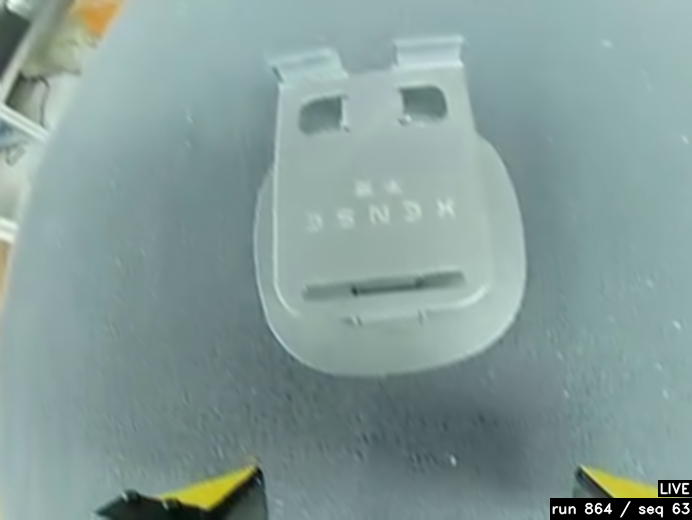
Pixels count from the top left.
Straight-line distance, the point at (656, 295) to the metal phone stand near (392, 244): 9.0 cm.
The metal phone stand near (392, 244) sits 11.4 cm from the camera.
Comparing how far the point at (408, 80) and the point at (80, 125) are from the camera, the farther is the point at (80, 125).
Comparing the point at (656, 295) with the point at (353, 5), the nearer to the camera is the point at (656, 295).
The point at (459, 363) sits 12.3 cm from the camera.
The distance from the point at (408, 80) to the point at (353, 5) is 6.7 cm.
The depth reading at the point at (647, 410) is 10.8 cm.
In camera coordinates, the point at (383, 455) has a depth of 12.1 cm.
